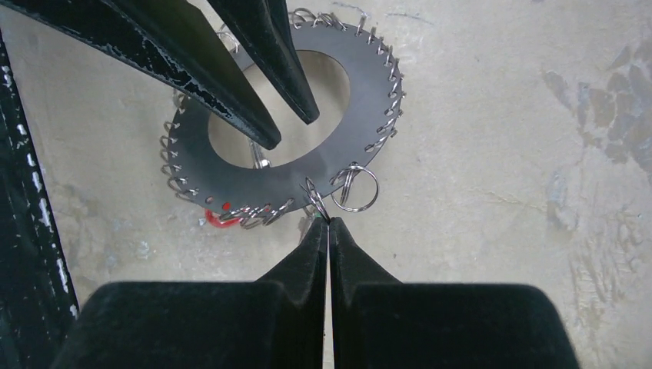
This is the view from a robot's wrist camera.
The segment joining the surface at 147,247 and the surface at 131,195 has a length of 38 millimetres.
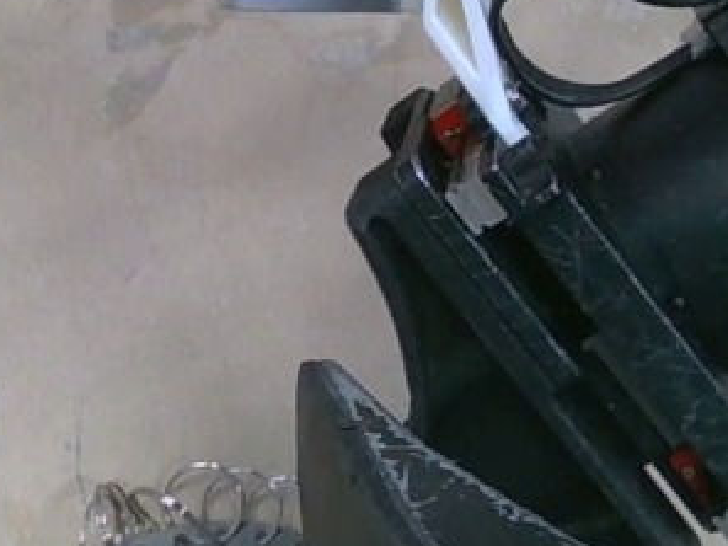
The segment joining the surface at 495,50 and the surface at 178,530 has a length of 164 millimetres.
